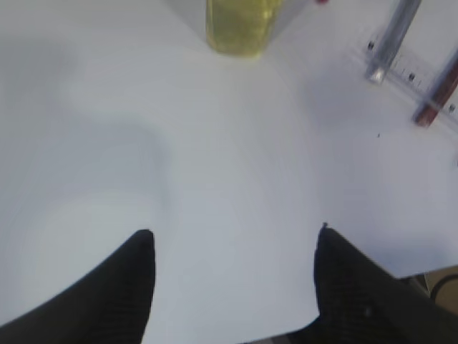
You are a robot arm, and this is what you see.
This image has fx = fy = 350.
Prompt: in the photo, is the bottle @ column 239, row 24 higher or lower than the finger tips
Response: In the photo, the bottle @ column 239, row 24 appears higher than the finger tips.

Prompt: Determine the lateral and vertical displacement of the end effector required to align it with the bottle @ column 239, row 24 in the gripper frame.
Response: To line the gripper up with the bottle @ column 239, row 24 in its own frame, it should move 5 mm right and 73 mm up.

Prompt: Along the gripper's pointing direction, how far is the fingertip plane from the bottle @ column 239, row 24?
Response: The bottle @ column 239, row 24 lies ahead of the gripper tips, along the gripper axis, by 208 mm.

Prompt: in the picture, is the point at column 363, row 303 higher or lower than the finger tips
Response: In the picture, the point at column 363, row 303 appears lower than the finger tips.

